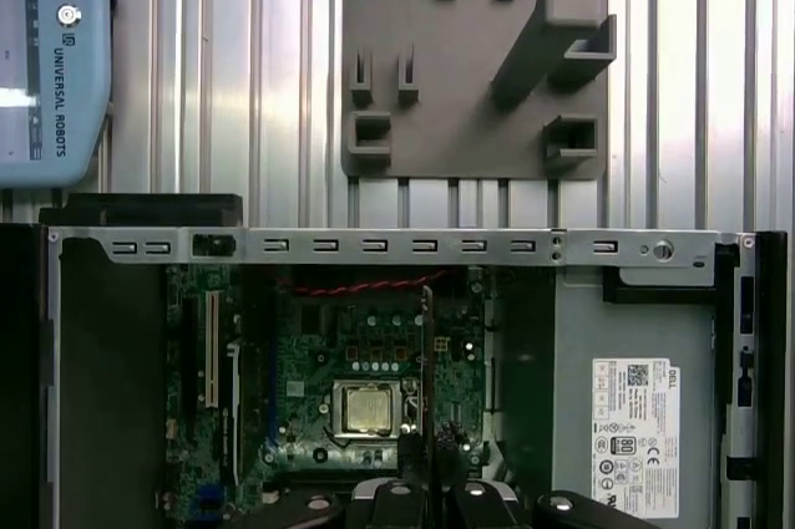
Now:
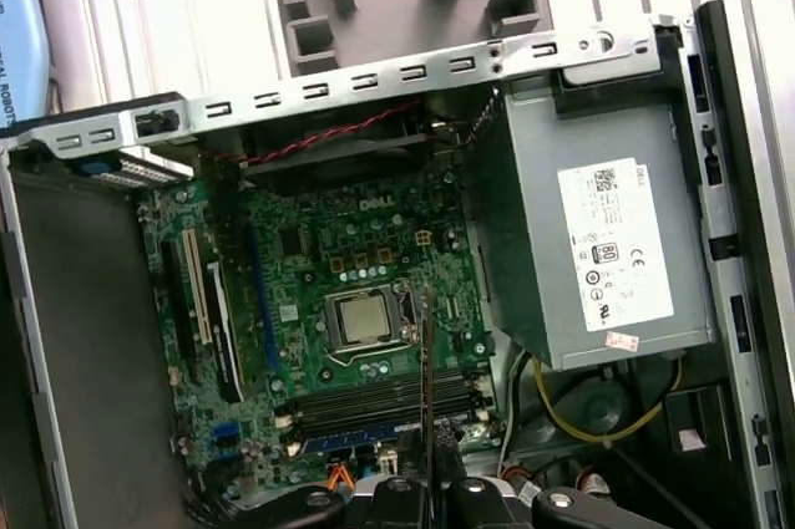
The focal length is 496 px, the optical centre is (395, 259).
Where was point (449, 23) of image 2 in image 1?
[504, 130]
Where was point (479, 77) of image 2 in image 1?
[536, 261]
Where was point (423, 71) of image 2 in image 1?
[483, 246]
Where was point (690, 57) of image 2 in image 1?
[744, 278]
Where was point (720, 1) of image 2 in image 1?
[784, 234]
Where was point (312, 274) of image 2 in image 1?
[325, 355]
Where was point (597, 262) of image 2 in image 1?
[614, 452]
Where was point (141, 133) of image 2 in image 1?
[196, 252]
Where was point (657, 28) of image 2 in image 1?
[718, 245]
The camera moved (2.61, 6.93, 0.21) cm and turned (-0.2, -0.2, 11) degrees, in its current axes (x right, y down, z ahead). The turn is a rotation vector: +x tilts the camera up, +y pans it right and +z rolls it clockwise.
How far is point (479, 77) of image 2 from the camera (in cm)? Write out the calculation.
Match in image 1: (536, 261)
Lens distortion: small
Without the rotation = (536, 261) rotated by (0.2, 0.2, -11) degrees = (535, 232)
Shift in y = 232 - 77 = 155 px
Pixels from centre = 232 - 259 = -27 px
Depth = (focal length * move down - pixels from centre * move ahead) / shift = (496 * 6.93 - (-27) * 0.21) / 155 = (3437.28 - (-5.67)) / 155 = 3442.95 / 155 = 22.2 cm
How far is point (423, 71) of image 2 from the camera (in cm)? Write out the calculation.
Match in image 1: (483, 246)
Lens distortion: small
Without the rotation = (483, 246) rotated by (0.2, 0.2, -11) degrees = (481, 228)
Shift in y = 228 - 71 = 157 px
Pixels from centre = 228 - 259 = -31 px
Depth = (focal length * move down - pixels from centre * move ahead) / shift = (496 * 6.93 - (-31) * 0.21) / 157 = (3437.28 - (-6.51)) / 157 = 3443.79 / 157 = 21.9 cm
